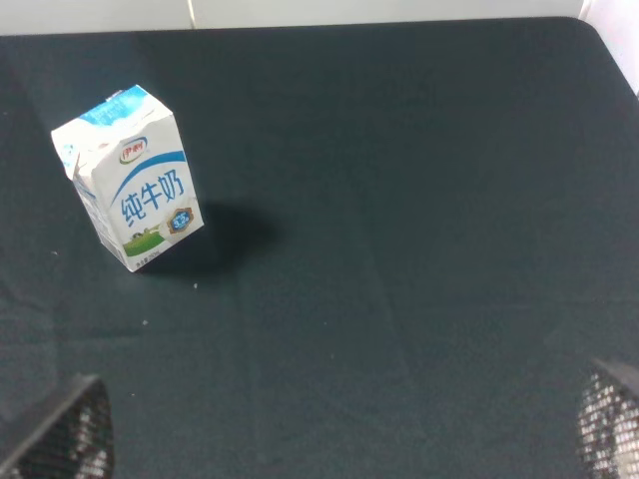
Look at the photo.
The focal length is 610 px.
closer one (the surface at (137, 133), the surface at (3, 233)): surface at (137, 133)
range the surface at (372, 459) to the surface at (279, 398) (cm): 6.9
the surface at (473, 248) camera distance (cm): 46.5
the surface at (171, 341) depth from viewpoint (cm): 41.0
